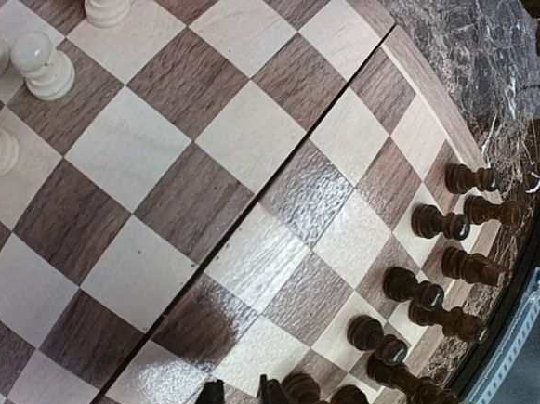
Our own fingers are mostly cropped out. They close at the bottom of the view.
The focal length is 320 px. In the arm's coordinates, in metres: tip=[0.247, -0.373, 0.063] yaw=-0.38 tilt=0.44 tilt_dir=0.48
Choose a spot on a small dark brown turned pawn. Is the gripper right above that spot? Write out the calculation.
Small dark brown turned pawn: pixel (301, 387)
Going straight down, the gripper lands at: (224, 362)
Error right in the picture ~ 0.031 m
Error up in the picture ~ -0.015 m
Picture right, in the arm's axes = (cos(yaw), sin(yaw)) = (cos(-0.38), sin(-0.38)) = (0.929, -0.371)
Picture up, in the arm's axes = (-sin(yaw), cos(yaw)) = (0.371, 0.929)
Move = error right * picture right + error up * picture up = 0.031 * (0.929, -0.371) + (-0.015) * (0.371, 0.929) = (0.023, -0.025) m
New position = tip + move = (0.247, -0.373) + (0.023, -0.025) = (0.270, -0.398) m
Distance to move = sqrt(0.023**2 + (-0.025)**2) = 0.034 m
Lined up (within 0.02 m)? 0.034 >= 0.02, so no
